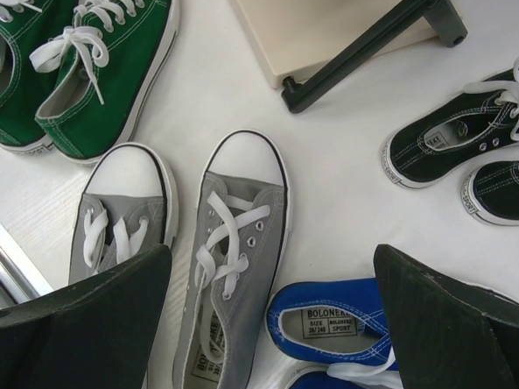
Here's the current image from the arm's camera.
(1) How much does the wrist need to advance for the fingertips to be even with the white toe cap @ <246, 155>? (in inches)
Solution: 6.2 inches
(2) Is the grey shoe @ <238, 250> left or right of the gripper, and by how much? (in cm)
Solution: Left: 2.8 centimetres
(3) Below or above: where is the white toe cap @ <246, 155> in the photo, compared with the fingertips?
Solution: Above
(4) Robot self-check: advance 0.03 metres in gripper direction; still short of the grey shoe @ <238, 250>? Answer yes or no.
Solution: Yes
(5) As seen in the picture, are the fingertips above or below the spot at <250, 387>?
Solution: Above
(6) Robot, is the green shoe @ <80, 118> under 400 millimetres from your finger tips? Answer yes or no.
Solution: Yes
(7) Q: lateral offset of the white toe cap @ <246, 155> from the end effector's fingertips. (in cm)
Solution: Left: 2.6 centimetres
